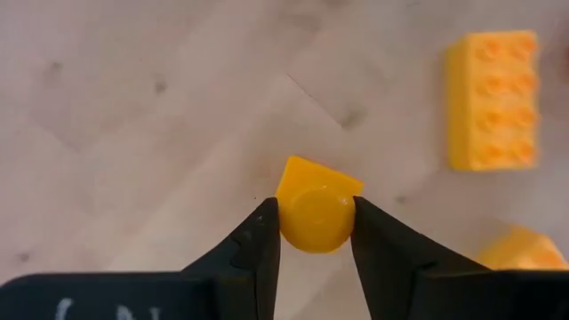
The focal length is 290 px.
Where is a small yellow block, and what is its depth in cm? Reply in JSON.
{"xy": [315, 212], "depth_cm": 9.4}
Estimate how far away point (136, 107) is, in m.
0.140
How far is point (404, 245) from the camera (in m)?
0.067
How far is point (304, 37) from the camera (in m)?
0.144
